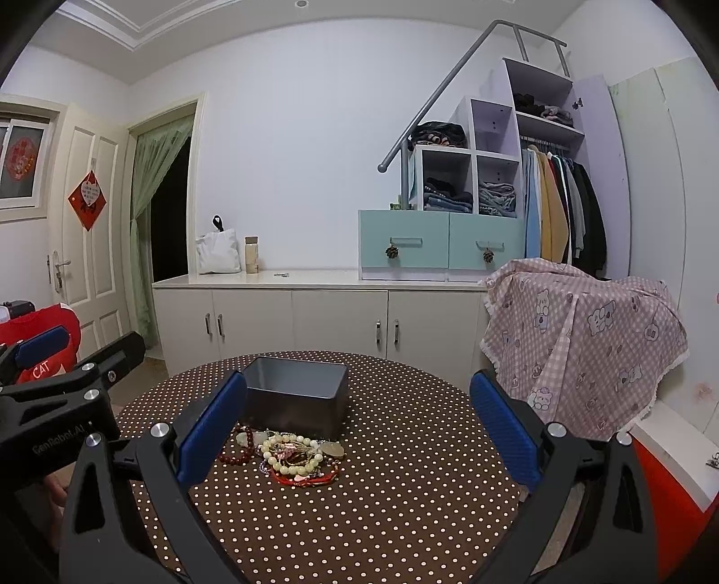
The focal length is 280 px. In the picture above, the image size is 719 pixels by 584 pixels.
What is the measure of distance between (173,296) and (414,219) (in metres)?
1.129

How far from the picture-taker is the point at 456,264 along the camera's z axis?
109.3 cm

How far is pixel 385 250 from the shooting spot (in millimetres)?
1096

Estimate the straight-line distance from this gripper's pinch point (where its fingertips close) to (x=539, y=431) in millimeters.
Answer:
85

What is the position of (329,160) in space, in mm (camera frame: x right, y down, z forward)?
(-155, -711, 1357)

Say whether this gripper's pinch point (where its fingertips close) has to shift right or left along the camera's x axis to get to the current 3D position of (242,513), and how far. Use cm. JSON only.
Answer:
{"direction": "left", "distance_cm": 10.9}

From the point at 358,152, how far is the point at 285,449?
1.420m

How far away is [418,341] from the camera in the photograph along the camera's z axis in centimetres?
105.7

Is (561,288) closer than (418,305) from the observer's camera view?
Yes

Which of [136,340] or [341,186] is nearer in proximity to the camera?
[136,340]

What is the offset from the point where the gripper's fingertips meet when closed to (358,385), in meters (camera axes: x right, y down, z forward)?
(0.000, 0.115, 0.314)

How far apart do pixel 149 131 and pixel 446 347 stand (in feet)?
8.612

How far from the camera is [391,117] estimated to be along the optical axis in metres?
1.289

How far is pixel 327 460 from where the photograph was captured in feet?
0.877

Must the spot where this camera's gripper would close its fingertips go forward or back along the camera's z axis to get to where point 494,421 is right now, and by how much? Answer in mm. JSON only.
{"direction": "back", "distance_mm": 44}

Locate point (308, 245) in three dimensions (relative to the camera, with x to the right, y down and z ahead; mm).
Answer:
(-263, -255, 1454)

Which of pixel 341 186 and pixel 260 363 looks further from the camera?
pixel 341 186

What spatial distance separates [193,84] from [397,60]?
140.7 centimetres

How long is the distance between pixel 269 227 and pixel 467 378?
124.5cm

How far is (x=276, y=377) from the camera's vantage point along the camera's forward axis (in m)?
0.393

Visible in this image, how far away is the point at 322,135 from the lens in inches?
52.47

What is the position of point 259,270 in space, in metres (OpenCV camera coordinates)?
(-0.539, -0.129, 1.453)

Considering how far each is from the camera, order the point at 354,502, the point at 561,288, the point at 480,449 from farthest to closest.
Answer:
the point at 561,288 → the point at 480,449 → the point at 354,502

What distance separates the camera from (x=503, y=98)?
3.241ft

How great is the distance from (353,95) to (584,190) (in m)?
1.299

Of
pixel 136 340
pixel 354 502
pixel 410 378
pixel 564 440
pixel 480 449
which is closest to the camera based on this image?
pixel 564 440

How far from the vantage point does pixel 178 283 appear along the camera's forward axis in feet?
3.684
